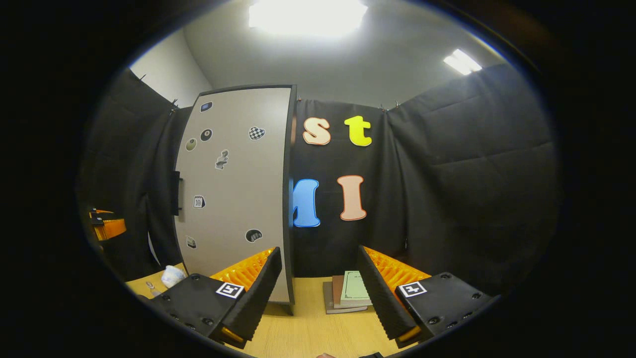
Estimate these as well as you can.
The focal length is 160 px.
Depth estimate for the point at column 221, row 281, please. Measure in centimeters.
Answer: That's 6.4cm.
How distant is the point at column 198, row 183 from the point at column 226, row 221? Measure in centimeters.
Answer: ~11.9cm
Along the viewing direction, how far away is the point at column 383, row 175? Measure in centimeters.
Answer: I'd say 79.3cm.
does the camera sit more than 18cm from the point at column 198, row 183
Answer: Yep.
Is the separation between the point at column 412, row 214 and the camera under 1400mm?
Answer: Yep.
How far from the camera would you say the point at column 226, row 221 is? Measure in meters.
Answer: It's roughly 0.278m from the lens.
